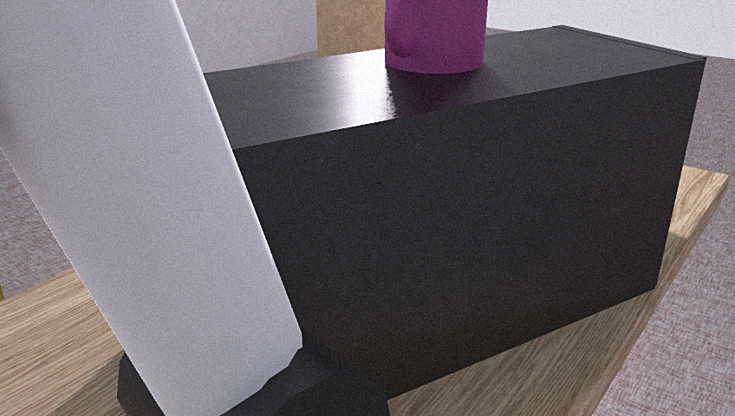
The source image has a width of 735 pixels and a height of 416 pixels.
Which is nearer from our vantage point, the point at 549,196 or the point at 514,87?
the point at 514,87

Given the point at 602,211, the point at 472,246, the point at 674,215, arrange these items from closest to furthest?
1. the point at 472,246
2. the point at 602,211
3. the point at 674,215

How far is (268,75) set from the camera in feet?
1.695

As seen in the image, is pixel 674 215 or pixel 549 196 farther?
pixel 674 215

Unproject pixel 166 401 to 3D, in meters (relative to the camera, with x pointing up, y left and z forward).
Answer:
(-0.087, 0.091, 0.306)

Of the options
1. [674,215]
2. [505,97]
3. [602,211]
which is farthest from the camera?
[674,215]

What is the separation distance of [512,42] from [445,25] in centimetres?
14.3

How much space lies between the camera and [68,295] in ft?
2.139

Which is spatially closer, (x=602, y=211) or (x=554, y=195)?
(x=554, y=195)

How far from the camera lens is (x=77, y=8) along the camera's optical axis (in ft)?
0.658

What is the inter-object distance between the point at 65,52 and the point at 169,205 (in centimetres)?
6.4

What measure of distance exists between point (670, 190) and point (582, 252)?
11.1cm

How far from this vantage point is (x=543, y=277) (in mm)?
565

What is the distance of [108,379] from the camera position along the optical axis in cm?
54.3

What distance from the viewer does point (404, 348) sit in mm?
509

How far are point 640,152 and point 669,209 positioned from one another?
3.45 inches

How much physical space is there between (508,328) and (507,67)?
21.5 centimetres

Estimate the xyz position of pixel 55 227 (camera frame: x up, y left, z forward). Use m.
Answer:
(-0.007, 0.114, 0.248)

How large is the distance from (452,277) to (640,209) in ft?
0.686

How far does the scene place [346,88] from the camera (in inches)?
19.07

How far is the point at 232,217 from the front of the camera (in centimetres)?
26.9

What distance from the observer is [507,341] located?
57.3cm

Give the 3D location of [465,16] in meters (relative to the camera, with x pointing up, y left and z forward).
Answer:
(0.144, -0.073, 0.509)
